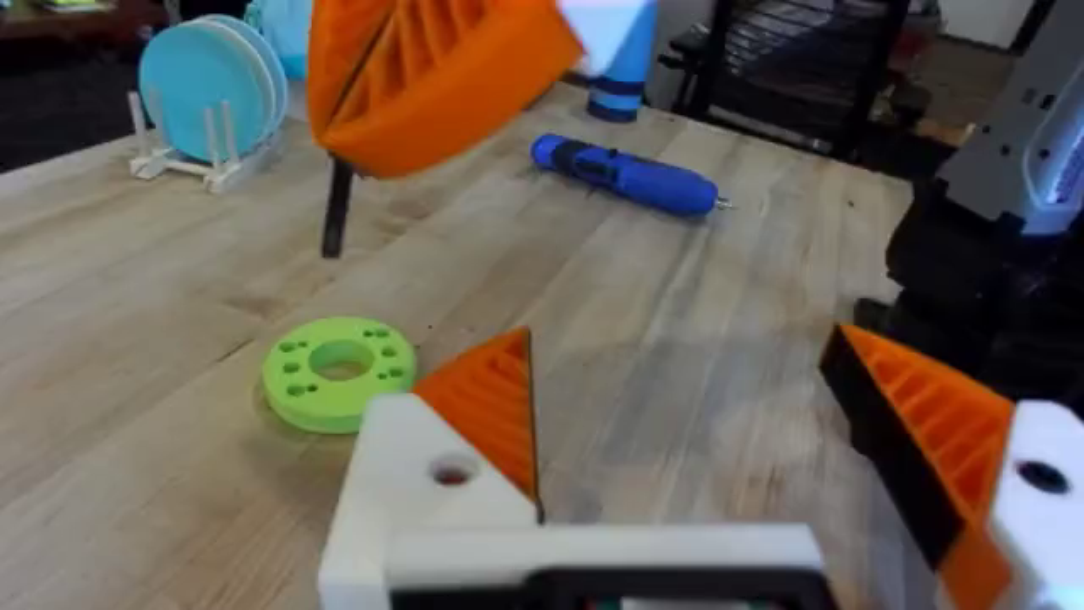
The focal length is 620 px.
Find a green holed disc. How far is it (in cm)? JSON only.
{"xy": [341, 361], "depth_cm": 40.4}
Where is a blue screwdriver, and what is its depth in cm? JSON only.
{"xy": [671, 188], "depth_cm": 64.6}
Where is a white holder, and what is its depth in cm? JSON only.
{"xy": [160, 158], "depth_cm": 56.9}
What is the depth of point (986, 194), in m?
0.361
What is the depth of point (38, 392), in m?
0.354
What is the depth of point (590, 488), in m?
0.355
